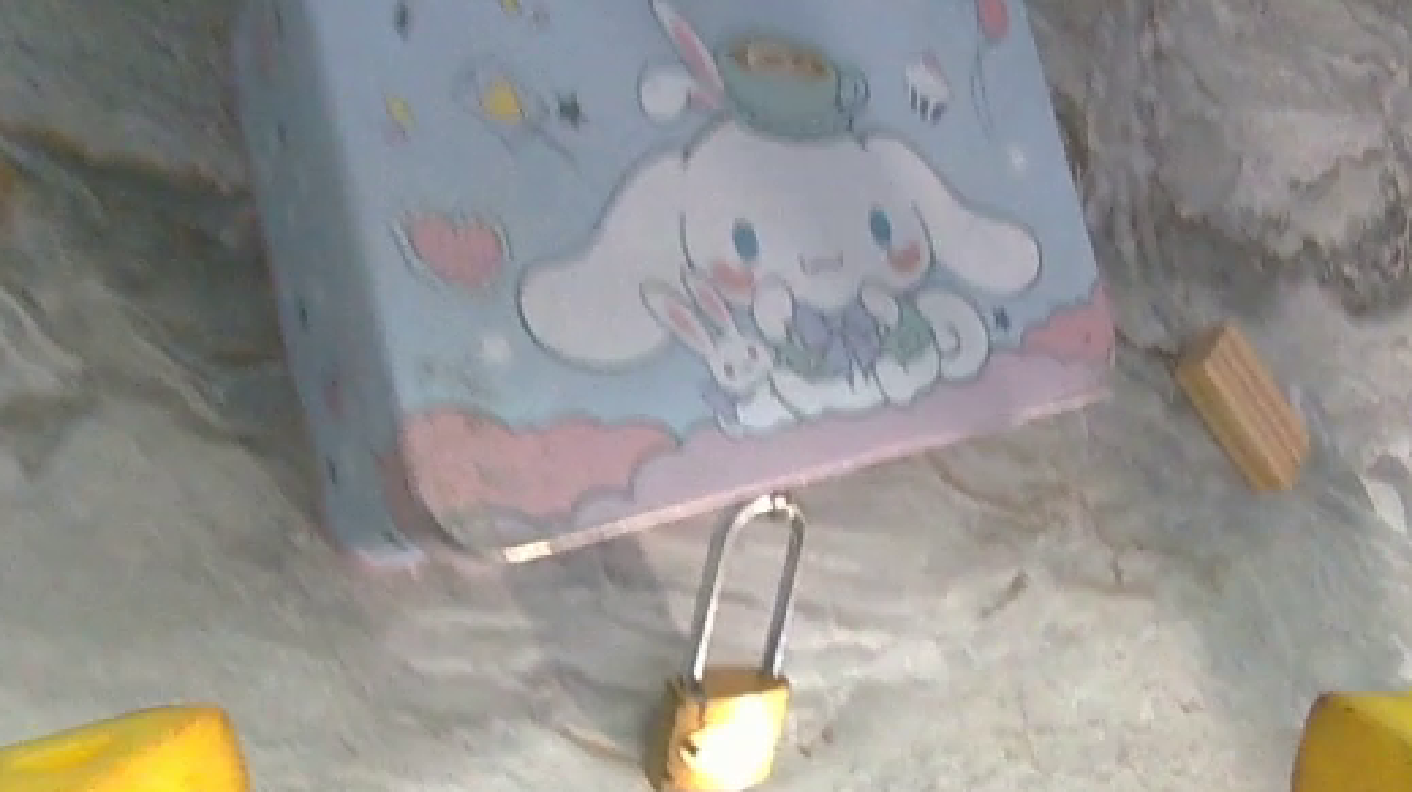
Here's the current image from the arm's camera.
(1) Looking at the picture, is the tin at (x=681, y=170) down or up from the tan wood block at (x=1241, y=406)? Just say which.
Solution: Up
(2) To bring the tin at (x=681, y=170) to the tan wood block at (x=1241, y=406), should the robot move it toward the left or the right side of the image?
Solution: Right
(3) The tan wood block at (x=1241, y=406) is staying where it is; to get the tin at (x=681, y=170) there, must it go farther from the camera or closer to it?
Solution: Farther
